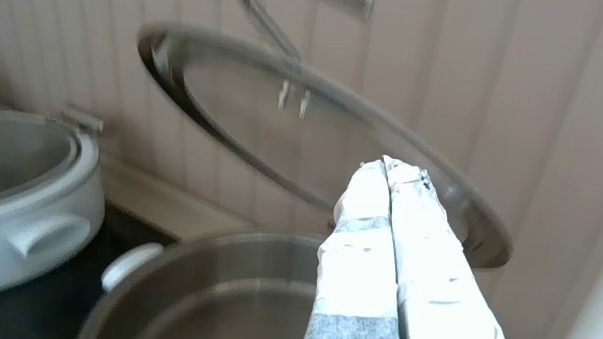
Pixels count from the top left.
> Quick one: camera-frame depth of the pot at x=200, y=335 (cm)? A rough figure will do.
Maybe 49 cm.
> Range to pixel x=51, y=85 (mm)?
Maybe 904 mm.
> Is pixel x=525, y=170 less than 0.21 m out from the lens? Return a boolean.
False
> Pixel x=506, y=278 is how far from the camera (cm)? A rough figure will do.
It's 49 cm away.
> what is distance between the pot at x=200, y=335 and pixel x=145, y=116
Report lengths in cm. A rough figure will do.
Straight line: 42 cm.
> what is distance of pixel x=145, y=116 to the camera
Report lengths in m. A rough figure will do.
Approximately 0.78 m.
